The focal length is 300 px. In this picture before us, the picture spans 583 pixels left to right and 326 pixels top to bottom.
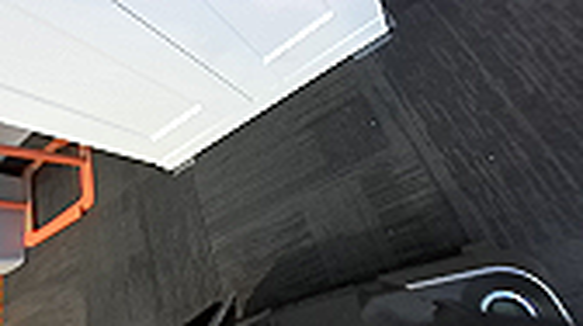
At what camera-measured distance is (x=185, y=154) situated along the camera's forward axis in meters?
0.982

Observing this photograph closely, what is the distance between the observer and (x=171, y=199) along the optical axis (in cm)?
101.3

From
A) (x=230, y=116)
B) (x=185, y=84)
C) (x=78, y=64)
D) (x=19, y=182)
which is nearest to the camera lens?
(x=78, y=64)

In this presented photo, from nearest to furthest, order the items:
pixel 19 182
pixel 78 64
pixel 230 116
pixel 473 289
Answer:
pixel 473 289
pixel 78 64
pixel 230 116
pixel 19 182

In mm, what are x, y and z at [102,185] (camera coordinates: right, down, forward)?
(-719, 79, 1200)

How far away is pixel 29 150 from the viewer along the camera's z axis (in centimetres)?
110.3

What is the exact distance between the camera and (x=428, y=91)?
0.710 m

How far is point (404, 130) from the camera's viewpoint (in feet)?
2.356

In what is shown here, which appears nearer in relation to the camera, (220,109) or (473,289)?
(473,289)

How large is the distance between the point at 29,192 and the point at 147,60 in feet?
4.197

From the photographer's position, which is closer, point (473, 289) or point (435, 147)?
point (473, 289)

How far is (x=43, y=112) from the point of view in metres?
0.620

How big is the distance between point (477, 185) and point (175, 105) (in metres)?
0.706

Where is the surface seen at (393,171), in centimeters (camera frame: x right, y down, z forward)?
(25.9, 1.4, 70.8)

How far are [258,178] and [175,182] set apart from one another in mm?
326

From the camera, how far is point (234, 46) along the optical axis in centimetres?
64.0

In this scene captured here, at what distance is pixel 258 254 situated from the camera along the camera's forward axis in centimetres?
82.8

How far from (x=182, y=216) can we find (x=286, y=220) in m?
0.373

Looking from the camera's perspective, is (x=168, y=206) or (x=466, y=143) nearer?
(x=466, y=143)

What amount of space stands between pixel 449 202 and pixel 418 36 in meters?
0.415

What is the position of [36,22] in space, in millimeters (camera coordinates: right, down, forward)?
(-378, -220, 460)

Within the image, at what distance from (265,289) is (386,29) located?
29.42 inches

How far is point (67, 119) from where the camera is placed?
660mm
